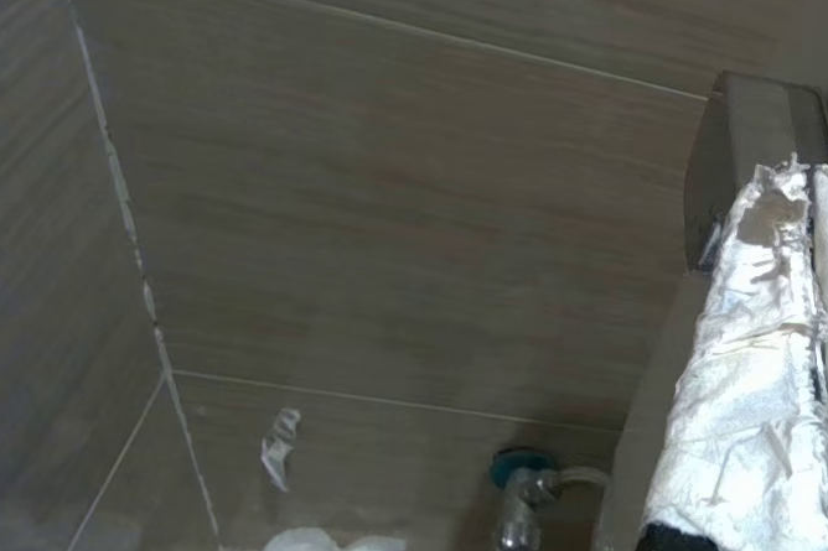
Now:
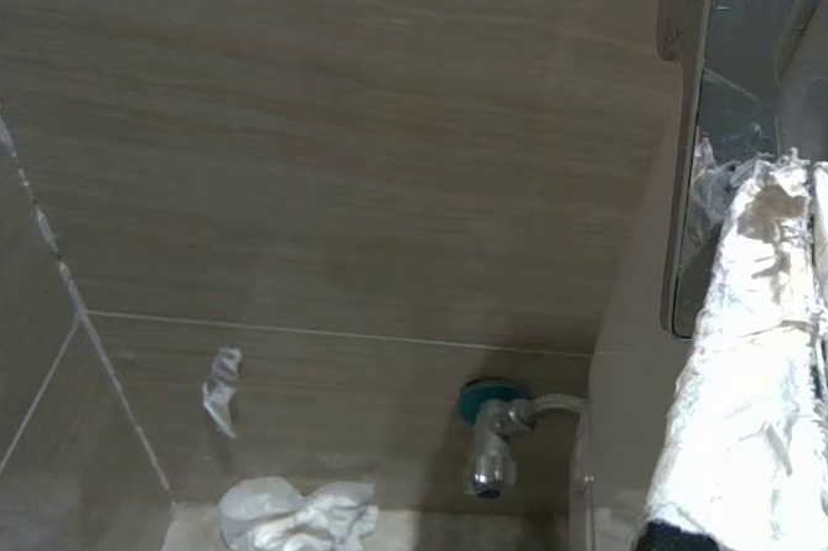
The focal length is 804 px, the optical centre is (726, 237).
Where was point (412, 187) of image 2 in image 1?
[465, 277]
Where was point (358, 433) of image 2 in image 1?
[395, 492]
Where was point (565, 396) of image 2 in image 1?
[591, 470]
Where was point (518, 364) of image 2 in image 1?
[548, 437]
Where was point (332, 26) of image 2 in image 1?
[411, 145]
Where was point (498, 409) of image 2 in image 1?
[527, 477]
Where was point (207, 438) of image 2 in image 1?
[259, 489]
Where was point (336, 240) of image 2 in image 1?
[394, 320]
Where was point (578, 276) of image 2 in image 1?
[606, 359]
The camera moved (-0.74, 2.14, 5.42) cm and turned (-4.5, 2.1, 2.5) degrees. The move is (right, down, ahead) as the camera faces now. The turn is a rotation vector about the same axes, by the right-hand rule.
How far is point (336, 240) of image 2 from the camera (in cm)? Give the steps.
In image 1: (394, 320)
Lens distortion: small
Without the rotation = (394, 320) rotated by (4.5, -2.1, -2.5) degrees = (364, 273)
Disparity in y = 273 - 240 = 33 px
Pixels from centre = 273 - 237 = 36 px
Depth = (focal length * move down - pixels from centre * move ahead) / disparity = (804 * 2.14 - 36 * 5.42) / 33 = (1720.56 - 195.12) / 33 = 1525.44 / 33 = 46.2 cm
